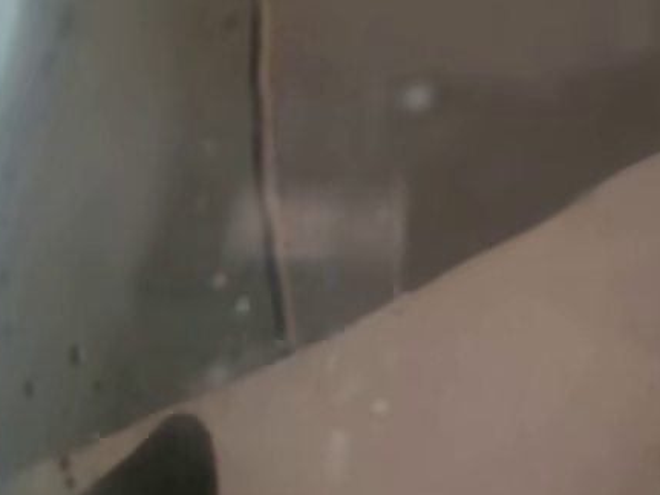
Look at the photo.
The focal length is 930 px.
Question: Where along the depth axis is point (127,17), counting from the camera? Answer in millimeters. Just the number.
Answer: 334

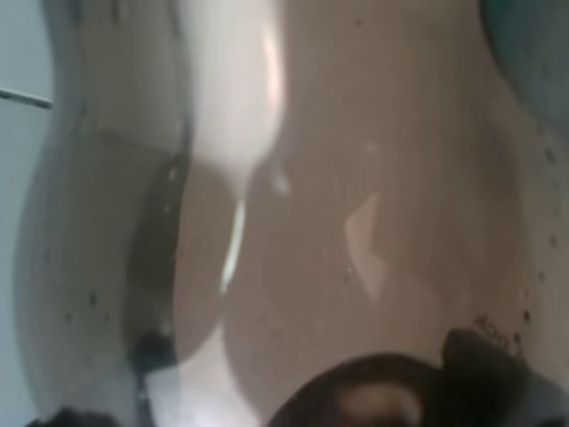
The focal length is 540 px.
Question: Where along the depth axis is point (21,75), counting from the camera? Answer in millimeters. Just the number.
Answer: 430

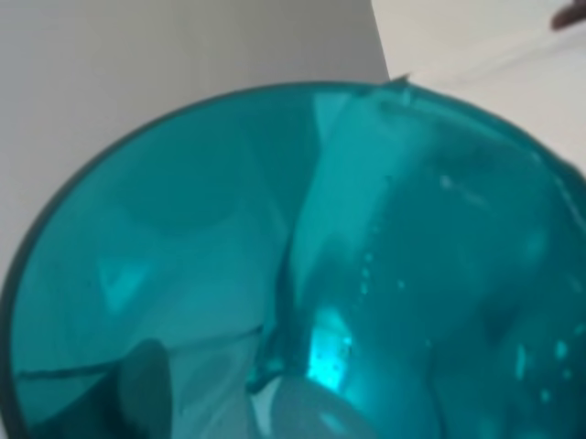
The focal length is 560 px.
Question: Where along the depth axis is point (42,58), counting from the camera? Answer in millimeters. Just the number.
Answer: 329

